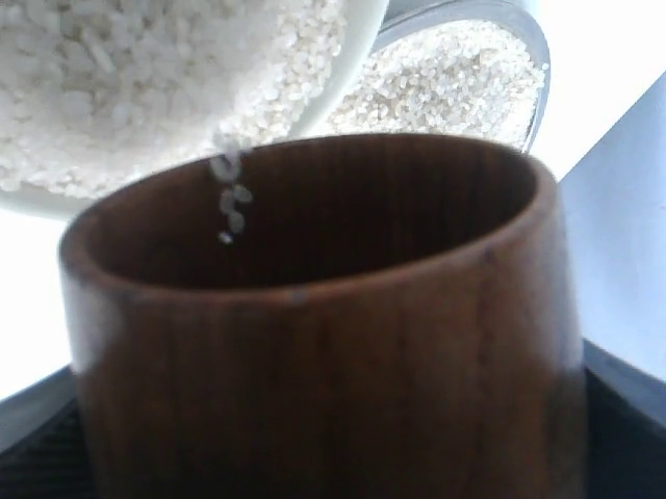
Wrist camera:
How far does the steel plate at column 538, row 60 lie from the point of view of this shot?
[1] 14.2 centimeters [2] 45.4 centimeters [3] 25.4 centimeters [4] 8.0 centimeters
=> 3
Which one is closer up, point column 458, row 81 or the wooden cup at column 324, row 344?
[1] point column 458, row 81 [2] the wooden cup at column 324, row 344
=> 2
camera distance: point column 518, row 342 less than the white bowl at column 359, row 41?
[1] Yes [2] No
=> 1
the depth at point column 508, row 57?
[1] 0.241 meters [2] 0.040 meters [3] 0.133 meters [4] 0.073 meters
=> 1
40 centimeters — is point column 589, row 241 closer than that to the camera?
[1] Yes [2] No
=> 2
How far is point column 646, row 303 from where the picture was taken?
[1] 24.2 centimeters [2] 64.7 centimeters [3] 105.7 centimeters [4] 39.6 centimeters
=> 2
